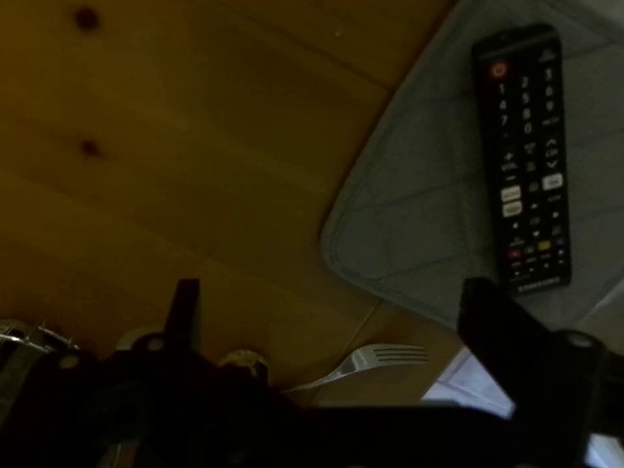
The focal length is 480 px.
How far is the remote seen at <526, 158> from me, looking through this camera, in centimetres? 27.2 cm
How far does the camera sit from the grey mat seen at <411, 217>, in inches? 12.5 in
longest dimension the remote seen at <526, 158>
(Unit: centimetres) 16.0 cm
